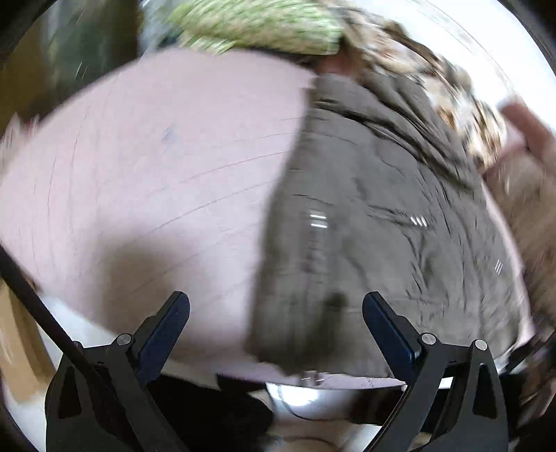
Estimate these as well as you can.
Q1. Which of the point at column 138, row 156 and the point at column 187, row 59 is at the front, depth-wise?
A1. Pretty sure it's the point at column 138, row 156.

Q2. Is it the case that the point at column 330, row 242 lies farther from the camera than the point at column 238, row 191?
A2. no

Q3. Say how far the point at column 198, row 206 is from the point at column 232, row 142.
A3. Close to 10.0cm.

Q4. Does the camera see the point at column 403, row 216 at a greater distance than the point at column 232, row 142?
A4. no

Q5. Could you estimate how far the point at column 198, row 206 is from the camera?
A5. The point at column 198, row 206 sits about 17.8cm away.

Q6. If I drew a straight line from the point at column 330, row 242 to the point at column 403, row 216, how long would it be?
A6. They're about 10.9cm apart.

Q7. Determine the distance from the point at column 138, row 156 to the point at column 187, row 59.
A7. 43.8cm or so.

